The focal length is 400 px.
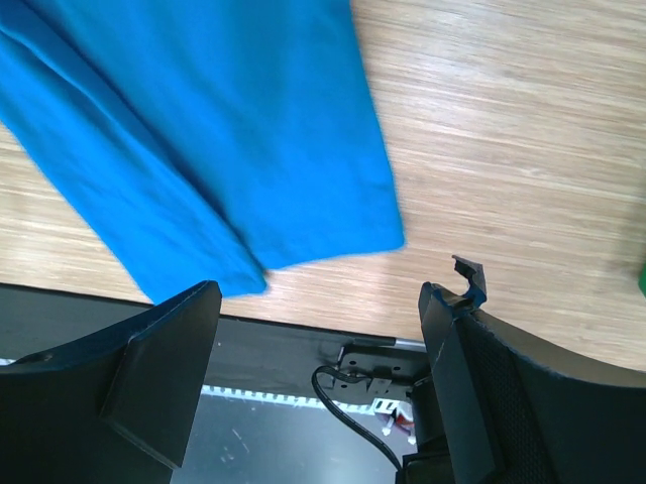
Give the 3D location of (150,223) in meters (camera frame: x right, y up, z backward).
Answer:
(-0.115, 0.012, -0.261)

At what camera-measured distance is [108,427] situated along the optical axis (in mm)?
75

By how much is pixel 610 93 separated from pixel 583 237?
99 millimetres

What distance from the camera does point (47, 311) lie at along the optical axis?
33.0cm

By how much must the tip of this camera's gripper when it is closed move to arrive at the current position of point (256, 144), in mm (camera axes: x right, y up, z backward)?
(-36, 74, -77)

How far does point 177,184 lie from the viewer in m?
0.241

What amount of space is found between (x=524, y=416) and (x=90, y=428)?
0.259ft

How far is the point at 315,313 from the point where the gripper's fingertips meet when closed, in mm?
178

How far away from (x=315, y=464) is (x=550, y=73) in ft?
1.655

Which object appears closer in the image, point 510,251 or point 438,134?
point 438,134

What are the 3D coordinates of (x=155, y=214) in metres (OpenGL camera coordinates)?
(-0.110, 0.018, -0.256)

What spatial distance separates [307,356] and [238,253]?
133mm

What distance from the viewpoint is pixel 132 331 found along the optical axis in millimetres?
90

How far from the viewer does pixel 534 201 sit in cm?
24.5

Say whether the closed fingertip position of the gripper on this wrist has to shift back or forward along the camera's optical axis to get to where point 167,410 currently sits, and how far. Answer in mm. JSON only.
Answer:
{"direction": "back", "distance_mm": 47}

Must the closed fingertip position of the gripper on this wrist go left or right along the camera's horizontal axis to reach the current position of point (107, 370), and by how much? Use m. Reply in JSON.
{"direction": "left", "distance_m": 0.038}

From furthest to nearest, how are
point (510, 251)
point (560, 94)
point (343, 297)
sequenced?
1. point (343, 297)
2. point (510, 251)
3. point (560, 94)

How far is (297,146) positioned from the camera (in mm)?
226

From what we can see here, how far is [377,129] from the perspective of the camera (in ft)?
0.715

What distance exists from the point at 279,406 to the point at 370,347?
5.50 inches

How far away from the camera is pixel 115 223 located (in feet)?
0.864

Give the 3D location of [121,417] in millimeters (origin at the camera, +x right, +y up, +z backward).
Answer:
(-41, -36, -79)

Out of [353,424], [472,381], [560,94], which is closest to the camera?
[472,381]

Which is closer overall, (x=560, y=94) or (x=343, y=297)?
(x=560, y=94)

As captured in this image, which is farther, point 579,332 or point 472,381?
point 579,332

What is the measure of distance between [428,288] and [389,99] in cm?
11.0

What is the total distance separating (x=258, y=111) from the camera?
0.699 feet
